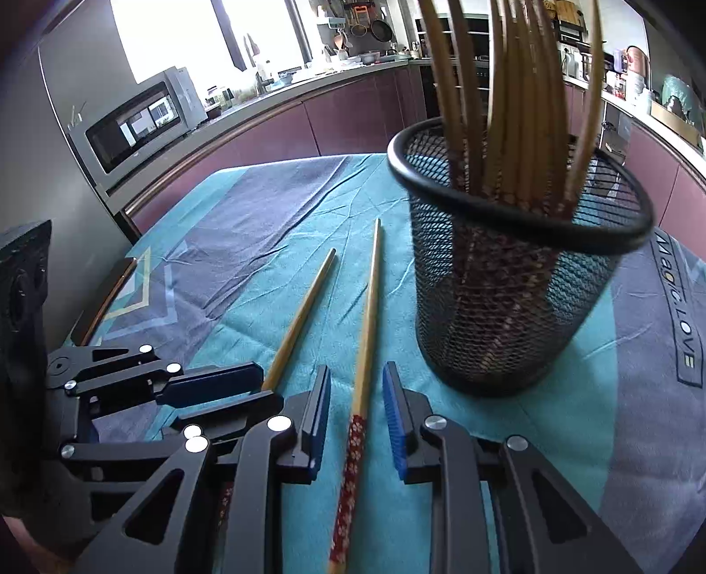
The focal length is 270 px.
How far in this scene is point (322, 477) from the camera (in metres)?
0.098

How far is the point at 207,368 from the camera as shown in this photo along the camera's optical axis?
117mm

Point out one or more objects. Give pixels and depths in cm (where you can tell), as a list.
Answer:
- red floral handle (352, 460): 9.8 cm
- black wire-mesh cup (508, 318)

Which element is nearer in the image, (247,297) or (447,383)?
(447,383)

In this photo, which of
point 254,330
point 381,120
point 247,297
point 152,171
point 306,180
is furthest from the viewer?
point 381,120

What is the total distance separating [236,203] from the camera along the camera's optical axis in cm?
29.4

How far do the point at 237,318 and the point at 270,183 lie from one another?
197mm

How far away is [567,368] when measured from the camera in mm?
102

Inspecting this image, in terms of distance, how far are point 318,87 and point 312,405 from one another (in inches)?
45.44

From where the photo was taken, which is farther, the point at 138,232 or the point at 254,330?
the point at 138,232

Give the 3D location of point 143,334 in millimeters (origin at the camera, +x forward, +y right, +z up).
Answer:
(187, -187, -38)

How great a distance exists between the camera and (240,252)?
0.729 feet

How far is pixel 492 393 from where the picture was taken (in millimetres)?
105

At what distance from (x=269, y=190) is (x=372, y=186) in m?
0.125

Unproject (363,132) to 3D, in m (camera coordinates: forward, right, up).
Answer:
(1.274, 0.055, 0.817)

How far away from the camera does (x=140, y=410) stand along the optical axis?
0.136m

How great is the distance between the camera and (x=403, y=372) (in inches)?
4.92

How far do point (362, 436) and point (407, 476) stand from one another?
48 mm
